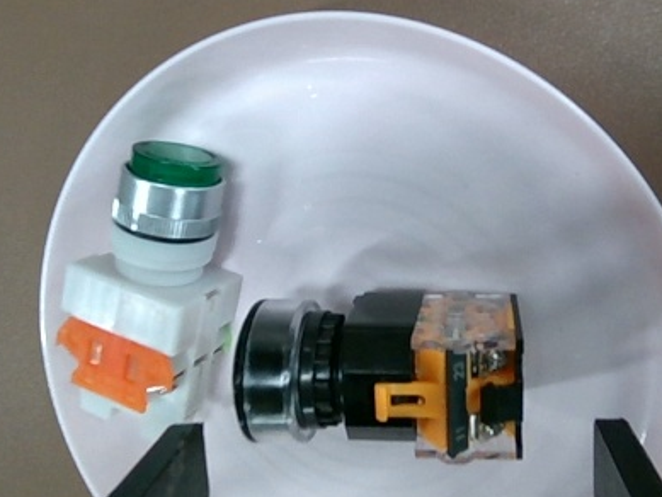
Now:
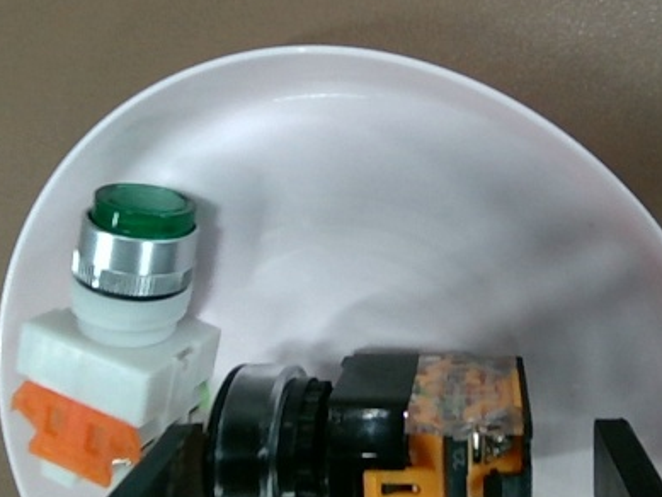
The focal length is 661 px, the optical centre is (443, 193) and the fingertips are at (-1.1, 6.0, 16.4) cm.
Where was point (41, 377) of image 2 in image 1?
[84, 313]
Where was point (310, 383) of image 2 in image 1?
[325, 315]
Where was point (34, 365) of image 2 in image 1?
[78, 302]
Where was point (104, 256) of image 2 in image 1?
[142, 201]
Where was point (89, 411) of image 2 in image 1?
[127, 342]
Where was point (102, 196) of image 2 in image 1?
[139, 149]
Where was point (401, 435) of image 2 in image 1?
[407, 353]
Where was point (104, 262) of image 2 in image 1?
[142, 207]
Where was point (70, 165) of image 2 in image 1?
[109, 124]
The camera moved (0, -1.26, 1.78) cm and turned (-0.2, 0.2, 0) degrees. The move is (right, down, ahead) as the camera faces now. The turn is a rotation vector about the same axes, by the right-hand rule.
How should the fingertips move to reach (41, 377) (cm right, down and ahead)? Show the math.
Match in image 1: (84, 313)
Lens distortion: small
Without the rotation = (84, 313) rotated by (0.2, -0.2, 0) degrees = (81, 311)
Disparity in y = 311 − 377 = -66 px
Pixels from centre = 311 − 193 = 118 px
Depth = (focal length × move down − pixels from centre × move ahead) / disparity = (661 × (-1.26) − 118 × 1.78) / (-66) = (-832.86 − 210.04) / (-66) = -1042.9 / (-66) = 15.8 cm
Right of the camera = (x − centre x) × depth / focal length = (41 − 443) × 15.8 / 661 = -9.6 cm
Down from the camera = (y − centre y) × depth / focal length = (377 − 193) × 15.8 / 661 = 4.4 cm
From the fingertips = (right, down, depth) − fingertips = (-9.6, 4.4, 15.8) − (-1.1, 6.0, 16.4) = (-8.5, -1.6, -0.6) cm
Would the fingertips close on that exact spot? no
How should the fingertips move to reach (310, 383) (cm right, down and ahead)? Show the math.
Match in image 1: (325, 315)
Lens distortion: small
Without the rotation = (325, 315) rotated by (0.2, -0.2, 0) degrees = (323, 313)
Disparity in y = 313 − 383 = -70 px
Pixels from centre = 313 − 193 = 120 px
Depth = (focal length × move down − pixels from centre × move ahead) / disparity = (661 × (-1.26) − 120 × 1.78) / (-70) = (-832.86 − 213.6) / (-70) = -1046.46 / (-70) = 14.9 cm
Right of the camera = (x − centre x) × depth / focal length = (310 − 443) × 14.9 / 661 = -3.0 cm
Down from the camera = (y − centre y) × depth / focal length = (383 − 193) × 14.9 / 661 = 4.3 cm
From the fingertips = (right, down, depth) − fingertips = (-3.0, 4.3, 14.9) − (-1.1, 6.0, 16.4) = (-1.9, -1.7, -1.5) cm
Would the fingertips close on that exact spot? no
